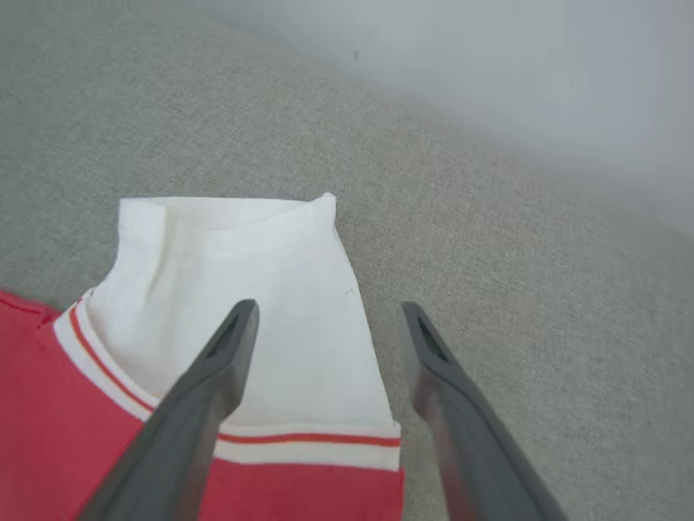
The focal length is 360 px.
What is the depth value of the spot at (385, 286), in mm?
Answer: 193 mm
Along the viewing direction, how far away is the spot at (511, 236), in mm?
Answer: 227 mm
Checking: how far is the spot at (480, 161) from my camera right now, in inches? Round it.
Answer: 10 in
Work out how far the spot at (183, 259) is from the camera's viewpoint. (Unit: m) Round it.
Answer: 0.16 m
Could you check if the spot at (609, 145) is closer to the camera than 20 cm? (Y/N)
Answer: N
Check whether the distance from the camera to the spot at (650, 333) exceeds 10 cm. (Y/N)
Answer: Y
